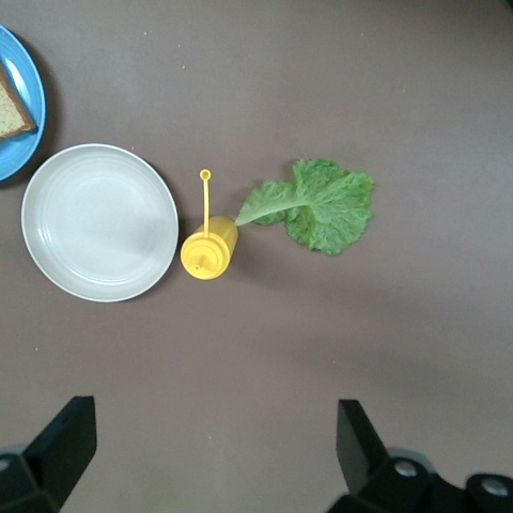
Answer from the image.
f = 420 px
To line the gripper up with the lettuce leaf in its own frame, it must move 81 mm up.
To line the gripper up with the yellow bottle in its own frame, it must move 43 mm up.
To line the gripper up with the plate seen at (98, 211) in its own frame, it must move 77 mm up.
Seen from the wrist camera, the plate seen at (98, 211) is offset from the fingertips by 176 mm to the left.
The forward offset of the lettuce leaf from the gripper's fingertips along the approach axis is 354 mm.
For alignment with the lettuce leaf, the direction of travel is right.
